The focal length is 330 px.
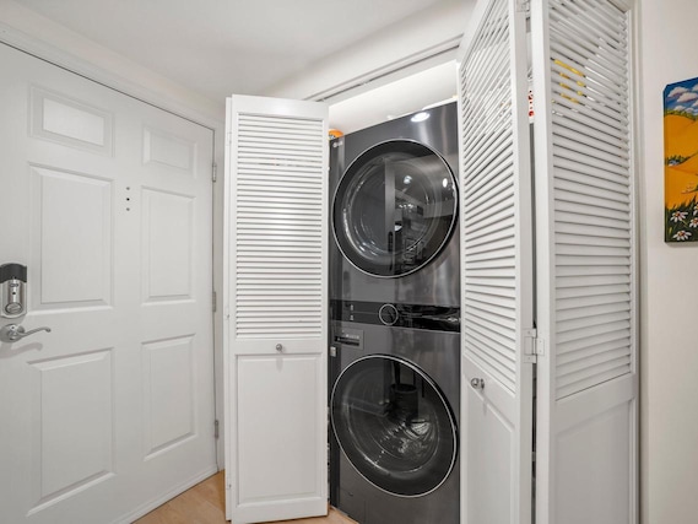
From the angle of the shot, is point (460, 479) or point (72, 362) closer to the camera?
point (460, 479)

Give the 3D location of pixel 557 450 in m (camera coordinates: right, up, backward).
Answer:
(0.50, -0.46, -0.82)

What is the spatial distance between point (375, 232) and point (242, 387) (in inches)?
37.8

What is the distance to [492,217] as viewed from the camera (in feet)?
3.20

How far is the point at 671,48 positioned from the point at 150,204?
209 cm

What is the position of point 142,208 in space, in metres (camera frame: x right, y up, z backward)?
(-1.06, 0.28, -1.69)

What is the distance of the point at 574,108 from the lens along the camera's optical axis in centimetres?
88

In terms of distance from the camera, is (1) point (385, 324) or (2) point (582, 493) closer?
(2) point (582, 493)

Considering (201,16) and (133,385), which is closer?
(201,16)

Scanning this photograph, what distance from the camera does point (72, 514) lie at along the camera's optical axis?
1.44 metres

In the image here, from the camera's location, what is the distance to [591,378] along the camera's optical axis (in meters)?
0.89

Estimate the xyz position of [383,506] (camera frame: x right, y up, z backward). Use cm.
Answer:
(15, -106, -146)

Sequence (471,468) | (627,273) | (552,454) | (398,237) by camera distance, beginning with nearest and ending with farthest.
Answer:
1. (552,454)
2. (627,273)
3. (471,468)
4. (398,237)

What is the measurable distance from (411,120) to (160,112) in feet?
4.41

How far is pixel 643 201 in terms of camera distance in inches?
38.3

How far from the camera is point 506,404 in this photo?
900mm

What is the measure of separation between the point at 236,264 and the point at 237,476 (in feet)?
3.28

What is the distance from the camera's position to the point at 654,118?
955mm

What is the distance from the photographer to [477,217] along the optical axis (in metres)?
1.09

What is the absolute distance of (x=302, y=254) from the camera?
1.60 meters

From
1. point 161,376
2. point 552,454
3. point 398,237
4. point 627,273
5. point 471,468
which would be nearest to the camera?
point 552,454

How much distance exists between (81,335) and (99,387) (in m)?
0.26

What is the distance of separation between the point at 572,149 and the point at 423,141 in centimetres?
59
